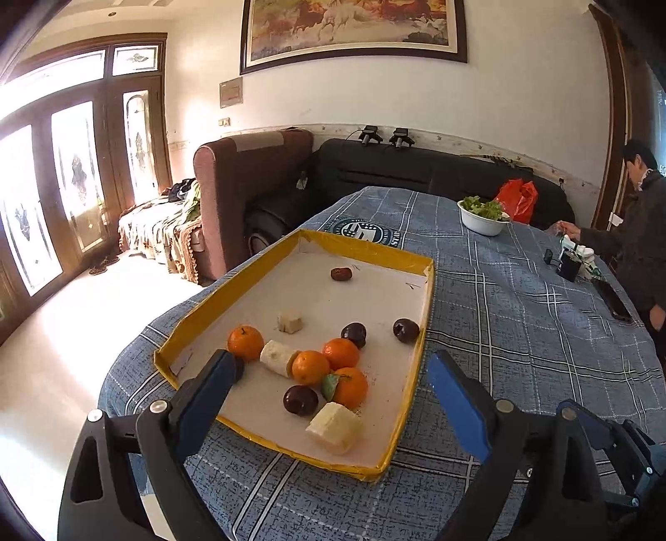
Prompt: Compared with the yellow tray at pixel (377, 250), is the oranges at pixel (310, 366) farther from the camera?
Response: no

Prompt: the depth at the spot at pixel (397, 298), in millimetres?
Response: approximately 347 millimetres

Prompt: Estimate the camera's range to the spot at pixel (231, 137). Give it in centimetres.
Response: approximately 118.6 centimetres

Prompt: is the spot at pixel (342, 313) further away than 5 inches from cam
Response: yes

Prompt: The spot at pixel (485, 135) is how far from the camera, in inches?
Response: approximately 51.6 inches

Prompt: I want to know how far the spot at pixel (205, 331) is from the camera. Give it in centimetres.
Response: approximately 26.7 centimetres

